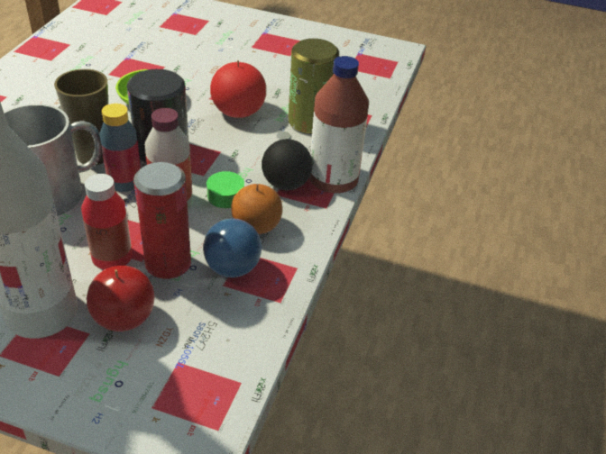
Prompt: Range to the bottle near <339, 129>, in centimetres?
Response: 88.5 cm.

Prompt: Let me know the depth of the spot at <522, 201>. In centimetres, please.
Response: 193.5 cm.

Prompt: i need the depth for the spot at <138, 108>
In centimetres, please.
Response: 91.6 cm.

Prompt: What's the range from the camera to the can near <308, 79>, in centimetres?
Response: 98.5 cm.

